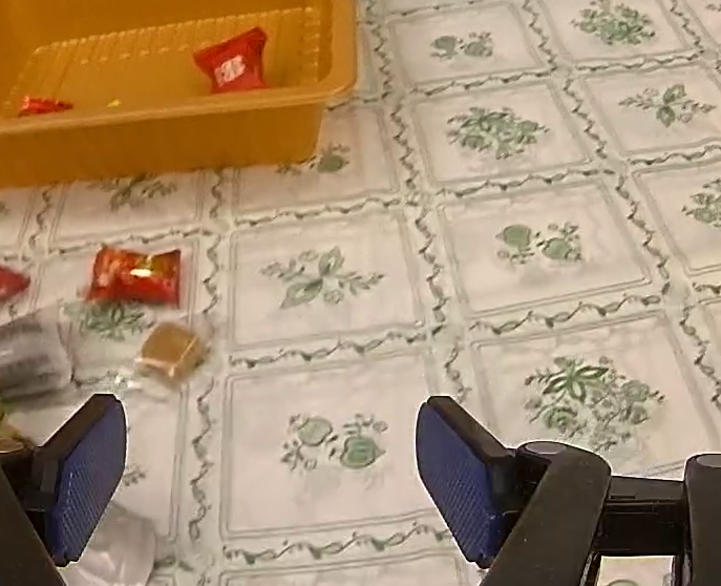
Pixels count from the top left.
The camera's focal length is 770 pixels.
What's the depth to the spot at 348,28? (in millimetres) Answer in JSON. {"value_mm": 376}
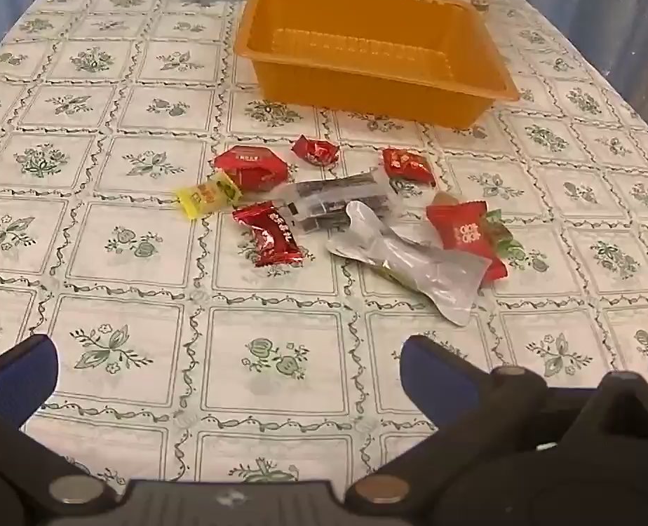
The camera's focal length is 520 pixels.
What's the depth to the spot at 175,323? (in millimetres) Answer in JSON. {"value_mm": 317}
